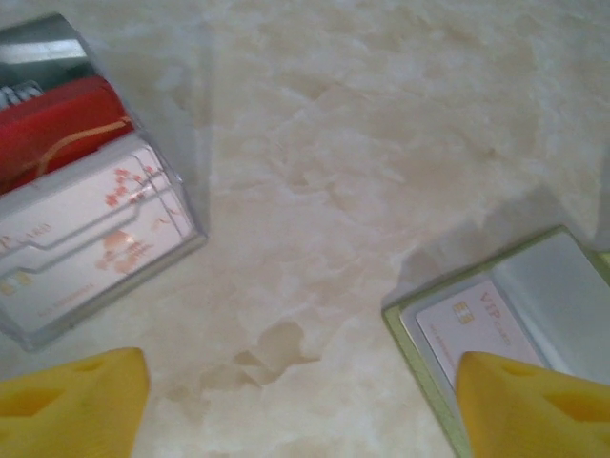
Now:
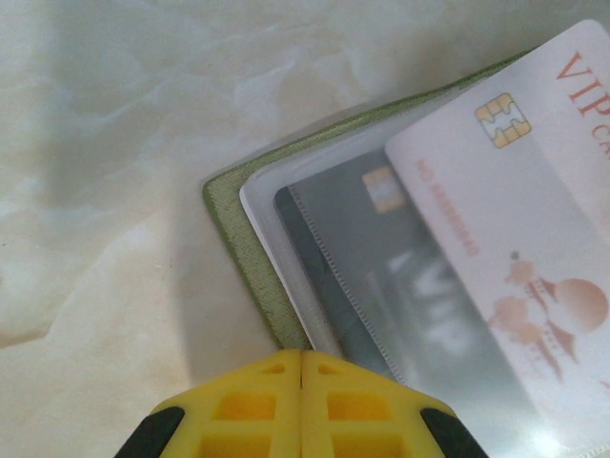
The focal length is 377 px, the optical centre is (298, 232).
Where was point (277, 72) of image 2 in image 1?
[408, 251]
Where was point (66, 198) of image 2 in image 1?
[326, 303]
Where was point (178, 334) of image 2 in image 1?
[371, 366]
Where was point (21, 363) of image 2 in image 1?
[311, 370]
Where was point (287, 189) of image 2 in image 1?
[417, 304]
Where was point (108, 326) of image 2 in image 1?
[343, 359]
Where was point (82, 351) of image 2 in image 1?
[333, 368]
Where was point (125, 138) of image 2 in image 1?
[347, 279]
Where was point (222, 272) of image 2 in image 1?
[388, 340]
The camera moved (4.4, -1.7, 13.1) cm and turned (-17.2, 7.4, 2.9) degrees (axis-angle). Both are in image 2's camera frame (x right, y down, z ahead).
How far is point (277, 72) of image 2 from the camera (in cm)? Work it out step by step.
Match in image 1: (408, 251)
Lens distortion: small
Without the rotation = (408, 251) rotated by (17.2, -7.4, -2.9) degrees = (357, 132)
Shift in x = 357 − 277 = 80 px
Pixels from centre = 357 − 298 = 59 px
Depth = (focal length × move right − pixels from centre × move ahead) / shift = (377 × 4.4 − 59 × 13.1) / 80 = (1658.8 − 772.9) / 80 = 885.9 / 80 = 11.1 cm
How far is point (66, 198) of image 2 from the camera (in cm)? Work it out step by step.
Match in image 1: (326, 303)
Lens distortion: small
Without the rotation = (326, 303) rotated by (17.2, -7.4, -2.9) degrees = (277, 188)
Shift in x = 277 − 66 = 211 px
Pixels from centre = 277 − 298 = -21 px
Depth = (focal length × move right − pixels from centre × move ahead) / shift = (377 × 4.4 − (-21) × 13.1) / 211 = (1658.8 − (-275.1)) / 211 = 1933.9 / 211 = 9.2 cm
